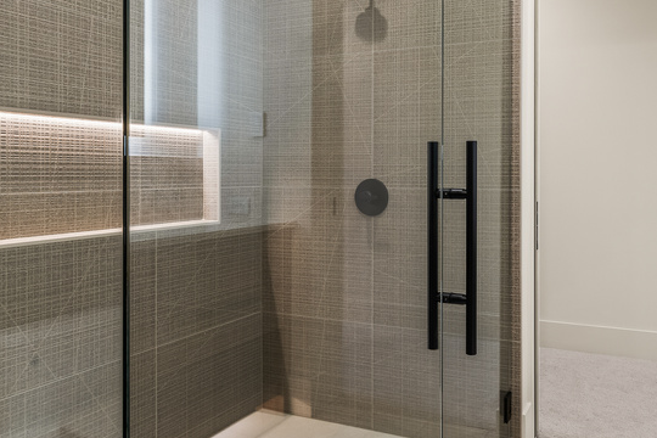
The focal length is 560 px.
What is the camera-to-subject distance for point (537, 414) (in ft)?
7.73

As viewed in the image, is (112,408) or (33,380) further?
(33,380)

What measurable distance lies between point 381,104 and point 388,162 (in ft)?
0.43

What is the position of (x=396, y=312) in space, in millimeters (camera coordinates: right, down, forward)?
(160, 208, 1287)

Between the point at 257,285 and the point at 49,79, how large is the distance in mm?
936

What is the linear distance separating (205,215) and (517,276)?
151cm

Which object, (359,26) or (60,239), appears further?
(60,239)

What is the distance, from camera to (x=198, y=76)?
2.91ft

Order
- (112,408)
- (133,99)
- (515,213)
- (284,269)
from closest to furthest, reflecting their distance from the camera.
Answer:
(133,99) < (284,269) < (112,408) < (515,213)

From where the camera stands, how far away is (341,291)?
1156 millimetres

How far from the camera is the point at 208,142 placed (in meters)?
0.90

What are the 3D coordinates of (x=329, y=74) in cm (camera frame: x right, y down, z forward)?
(1, -28, 107)

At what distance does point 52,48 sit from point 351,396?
45.5 inches

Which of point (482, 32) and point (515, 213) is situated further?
point (515, 213)

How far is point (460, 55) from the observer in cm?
154

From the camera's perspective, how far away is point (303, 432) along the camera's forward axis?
1.11 m

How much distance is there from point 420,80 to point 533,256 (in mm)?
1202

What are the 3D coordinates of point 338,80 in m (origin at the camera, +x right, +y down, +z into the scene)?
(0.02, -0.27, 1.09)

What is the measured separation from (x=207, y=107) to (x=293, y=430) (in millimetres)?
598

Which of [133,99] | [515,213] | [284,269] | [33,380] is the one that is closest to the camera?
[133,99]

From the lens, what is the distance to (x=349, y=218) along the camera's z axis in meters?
1.18

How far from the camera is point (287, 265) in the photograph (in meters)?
1.05

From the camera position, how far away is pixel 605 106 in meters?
3.20
